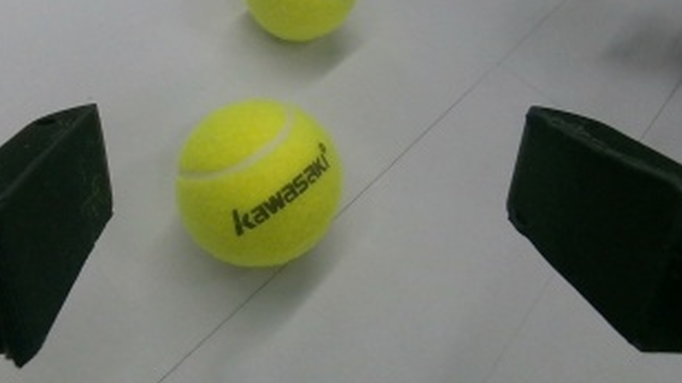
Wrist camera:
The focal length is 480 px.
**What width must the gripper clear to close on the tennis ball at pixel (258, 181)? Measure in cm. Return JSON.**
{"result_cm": 6.1}

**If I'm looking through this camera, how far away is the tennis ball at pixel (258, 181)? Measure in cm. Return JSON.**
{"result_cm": 16.4}

